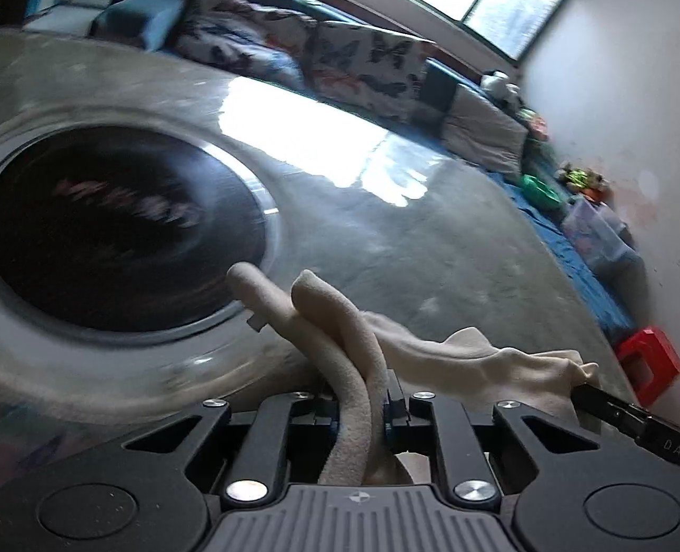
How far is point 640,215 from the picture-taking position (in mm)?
1738

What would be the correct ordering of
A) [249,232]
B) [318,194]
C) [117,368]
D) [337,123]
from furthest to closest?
[337,123] > [318,194] > [249,232] > [117,368]

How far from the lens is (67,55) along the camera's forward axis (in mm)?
348

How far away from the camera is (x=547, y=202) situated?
200.8 centimetres

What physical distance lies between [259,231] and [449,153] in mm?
1941

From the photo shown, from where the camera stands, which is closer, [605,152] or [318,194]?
[318,194]

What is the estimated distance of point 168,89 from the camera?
1.277 ft

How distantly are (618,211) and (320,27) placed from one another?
6.489 feet

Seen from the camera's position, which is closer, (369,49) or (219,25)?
(219,25)

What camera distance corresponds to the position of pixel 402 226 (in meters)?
0.402

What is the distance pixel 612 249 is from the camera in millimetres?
1673

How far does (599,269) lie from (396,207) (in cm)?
185.5

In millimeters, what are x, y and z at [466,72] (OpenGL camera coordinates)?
(862, 1432, -2360)

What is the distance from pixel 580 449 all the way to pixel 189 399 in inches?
6.67

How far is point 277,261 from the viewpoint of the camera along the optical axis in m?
0.277

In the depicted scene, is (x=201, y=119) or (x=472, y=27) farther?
(x=472, y=27)

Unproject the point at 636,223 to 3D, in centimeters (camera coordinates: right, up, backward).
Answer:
(170.2, 31.1, -175.8)

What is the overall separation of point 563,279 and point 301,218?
446 mm

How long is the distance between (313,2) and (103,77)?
1836mm

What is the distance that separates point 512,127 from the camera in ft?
7.106

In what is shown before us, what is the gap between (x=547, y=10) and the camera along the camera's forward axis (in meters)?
2.382

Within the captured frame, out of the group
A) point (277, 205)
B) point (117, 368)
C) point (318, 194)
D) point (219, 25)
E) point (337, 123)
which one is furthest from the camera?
point (219, 25)

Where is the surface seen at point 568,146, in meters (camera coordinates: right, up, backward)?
(1.584, 0.924, -2.285)
